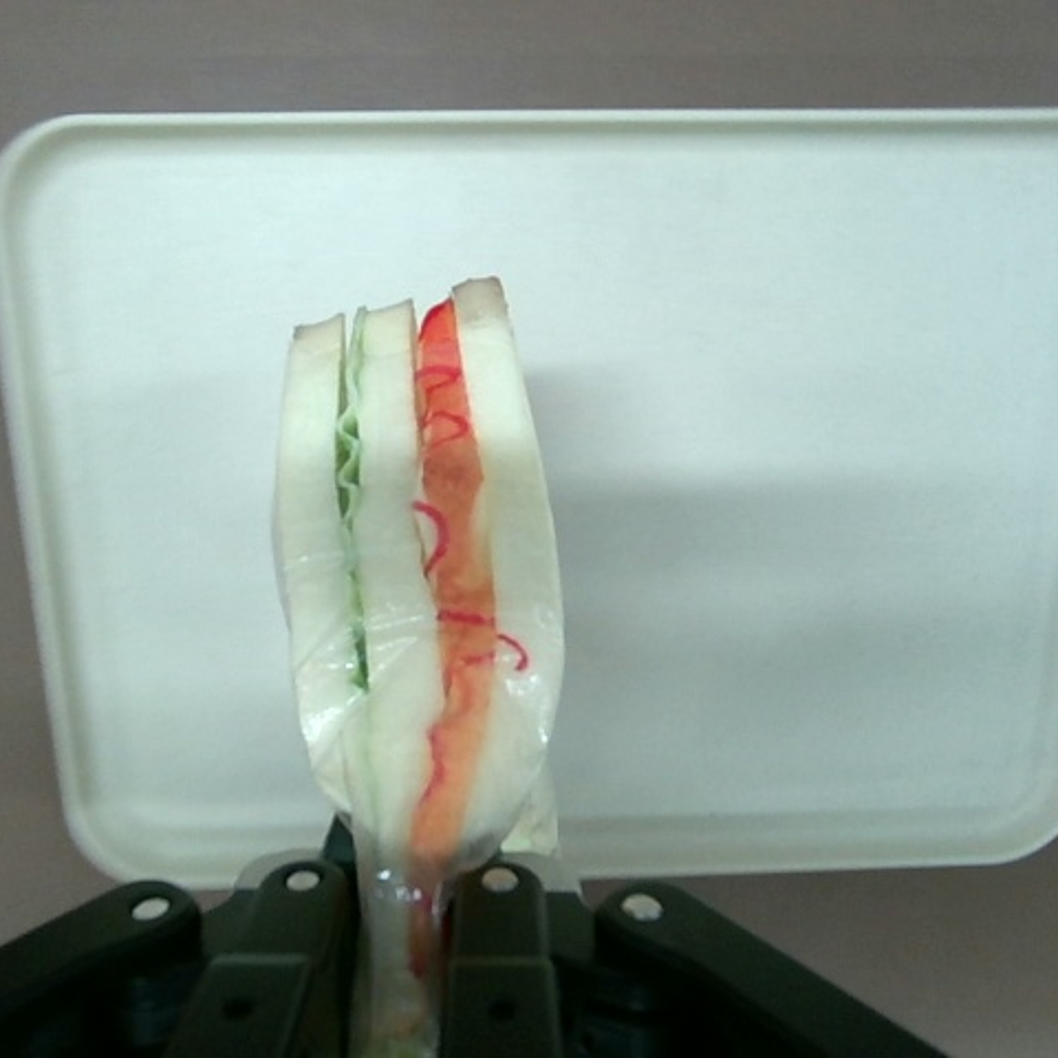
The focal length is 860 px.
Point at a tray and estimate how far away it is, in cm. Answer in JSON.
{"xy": [838, 441], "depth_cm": 29.6}
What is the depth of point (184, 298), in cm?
28.0
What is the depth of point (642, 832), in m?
0.329
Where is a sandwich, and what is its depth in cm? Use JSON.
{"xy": [422, 596], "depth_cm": 13.7}
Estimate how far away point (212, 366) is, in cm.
28.5
